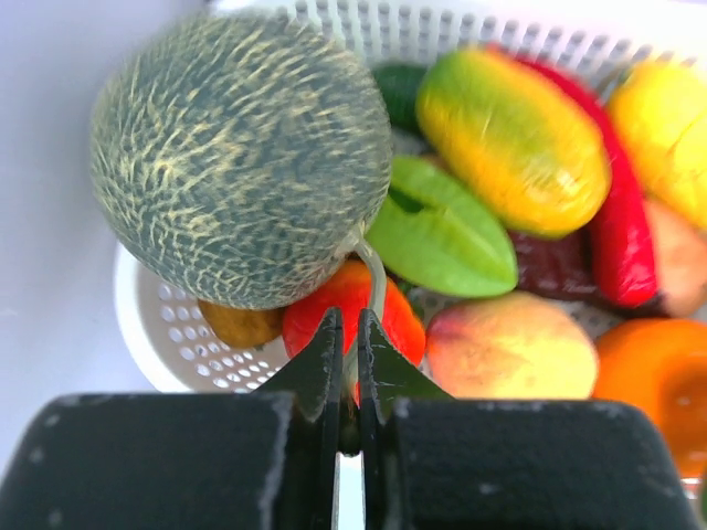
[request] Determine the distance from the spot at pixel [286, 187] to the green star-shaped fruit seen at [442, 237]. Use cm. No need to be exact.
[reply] I get 9 centimetres.
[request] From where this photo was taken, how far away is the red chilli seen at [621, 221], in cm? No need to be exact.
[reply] It's roughly 22 centimetres from the lens.
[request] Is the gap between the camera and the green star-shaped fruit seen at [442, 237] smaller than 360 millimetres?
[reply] yes
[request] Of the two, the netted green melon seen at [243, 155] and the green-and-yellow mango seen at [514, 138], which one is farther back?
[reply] The green-and-yellow mango is deeper.
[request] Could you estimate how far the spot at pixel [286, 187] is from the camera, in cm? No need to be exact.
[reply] Estimated at 14 centimetres.
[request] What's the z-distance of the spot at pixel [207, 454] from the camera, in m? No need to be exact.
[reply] I'd say 0.03 metres.
